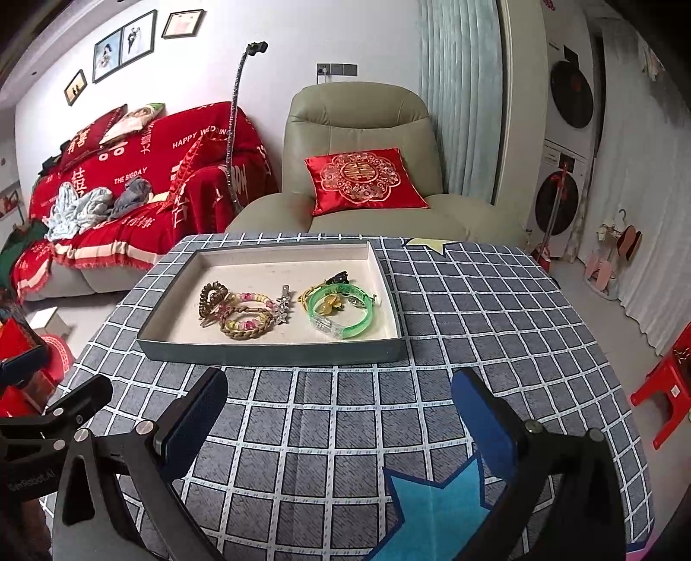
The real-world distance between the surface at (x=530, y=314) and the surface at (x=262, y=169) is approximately 1455 millimeters.
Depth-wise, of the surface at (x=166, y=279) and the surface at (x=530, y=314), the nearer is the surface at (x=530, y=314).
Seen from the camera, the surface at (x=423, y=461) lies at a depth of 176 millimeters.
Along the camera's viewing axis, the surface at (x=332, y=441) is 195 millimeters out.
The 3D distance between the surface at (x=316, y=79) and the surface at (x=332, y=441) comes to 1845 millimeters.
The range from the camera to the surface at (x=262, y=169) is 1348 millimeters.
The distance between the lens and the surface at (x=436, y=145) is 1145 millimeters.
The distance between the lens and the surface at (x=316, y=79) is 1273 millimeters.
